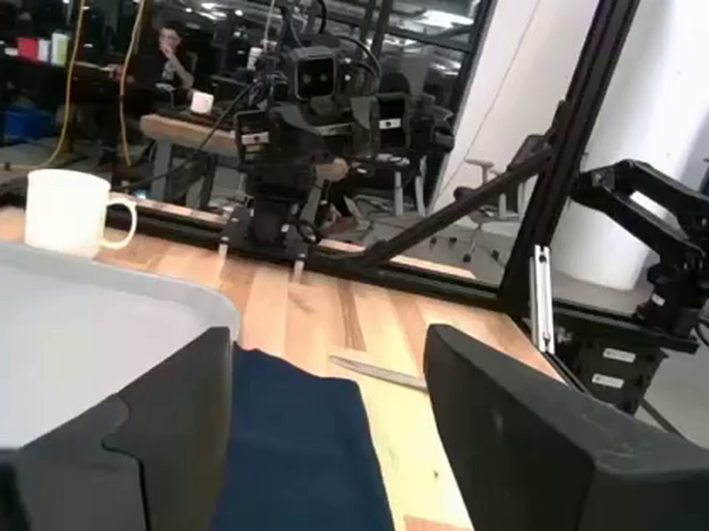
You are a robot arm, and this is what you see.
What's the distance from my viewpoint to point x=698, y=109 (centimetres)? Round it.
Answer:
381
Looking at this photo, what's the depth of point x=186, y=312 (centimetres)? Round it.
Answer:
53
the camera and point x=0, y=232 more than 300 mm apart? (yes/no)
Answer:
yes
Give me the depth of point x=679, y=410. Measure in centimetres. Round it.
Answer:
288
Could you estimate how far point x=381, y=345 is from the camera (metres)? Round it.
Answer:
0.60
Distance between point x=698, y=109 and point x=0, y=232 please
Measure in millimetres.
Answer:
4256
